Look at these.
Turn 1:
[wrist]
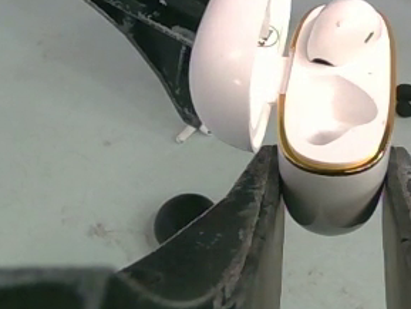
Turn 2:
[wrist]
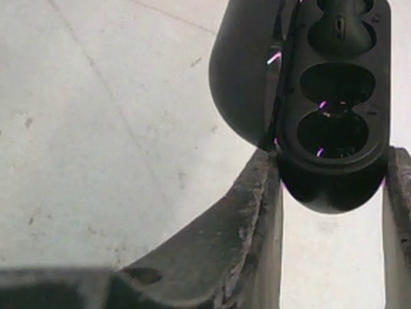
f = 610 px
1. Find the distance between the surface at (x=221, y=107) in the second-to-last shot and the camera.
Roughly 109mm.
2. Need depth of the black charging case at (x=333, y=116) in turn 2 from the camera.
Roughly 126mm.
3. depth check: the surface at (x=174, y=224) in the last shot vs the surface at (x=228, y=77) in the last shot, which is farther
The surface at (x=174, y=224) in the last shot.
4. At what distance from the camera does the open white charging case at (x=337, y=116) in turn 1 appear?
Roughly 116mm.
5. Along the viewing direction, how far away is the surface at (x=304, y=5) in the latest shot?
Roughly 140mm.
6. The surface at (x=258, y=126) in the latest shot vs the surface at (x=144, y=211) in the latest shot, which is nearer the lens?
The surface at (x=258, y=126) in the latest shot.
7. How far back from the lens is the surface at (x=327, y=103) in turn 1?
Roughly 118mm.
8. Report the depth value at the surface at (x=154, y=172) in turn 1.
Roughly 436mm.
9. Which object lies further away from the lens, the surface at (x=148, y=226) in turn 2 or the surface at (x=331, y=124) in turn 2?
The surface at (x=148, y=226) in turn 2.
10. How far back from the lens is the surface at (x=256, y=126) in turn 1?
Roughly 113mm.
